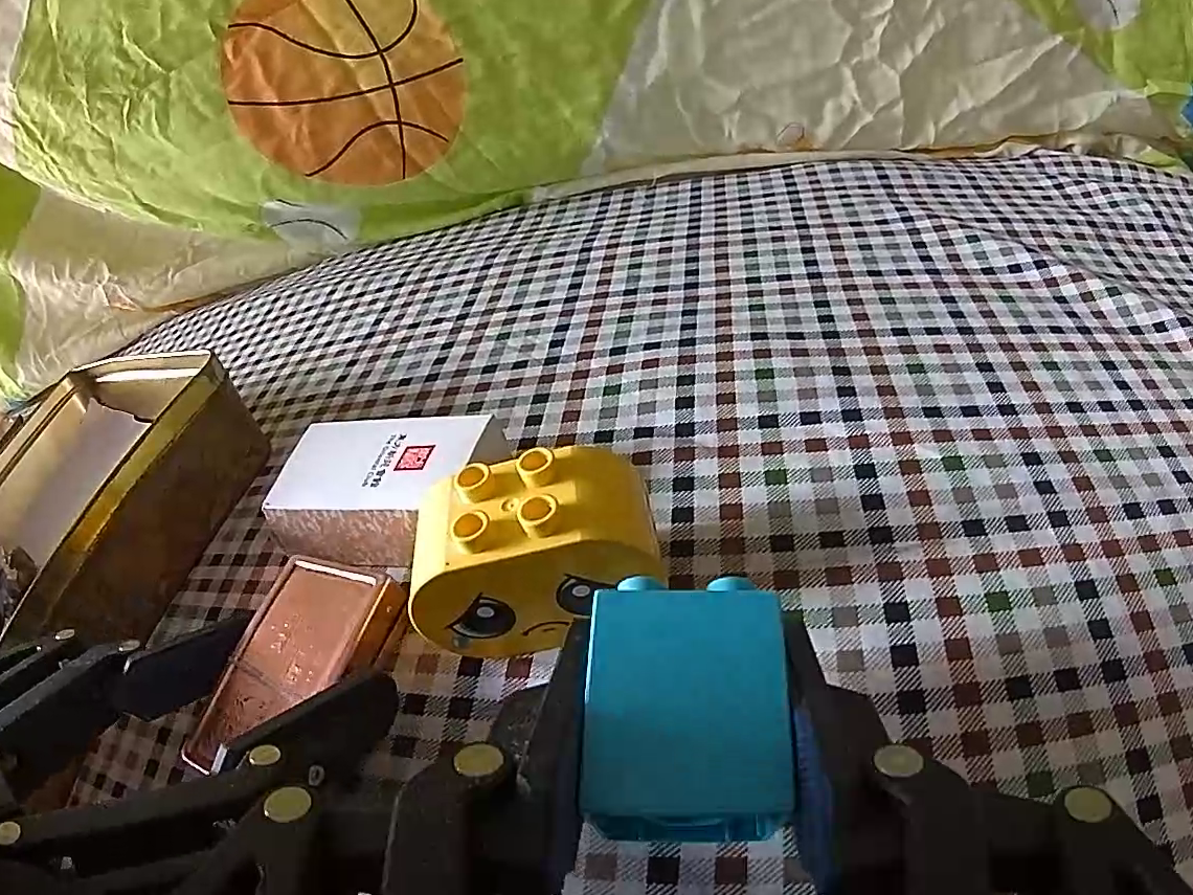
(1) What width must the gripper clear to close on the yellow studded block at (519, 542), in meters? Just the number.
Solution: 0.056
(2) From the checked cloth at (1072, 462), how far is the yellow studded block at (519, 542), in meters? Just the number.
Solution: 0.161
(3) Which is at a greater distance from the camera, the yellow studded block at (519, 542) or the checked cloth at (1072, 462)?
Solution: checked cloth
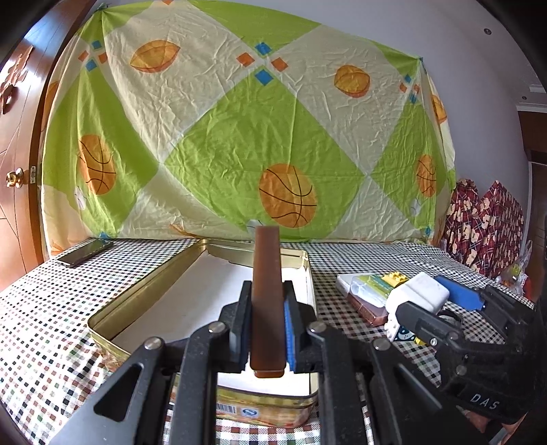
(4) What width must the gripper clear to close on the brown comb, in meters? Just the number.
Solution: 0.016
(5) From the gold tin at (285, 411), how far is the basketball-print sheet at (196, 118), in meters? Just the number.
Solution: 0.521
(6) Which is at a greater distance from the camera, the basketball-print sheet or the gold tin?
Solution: basketball-print sheet
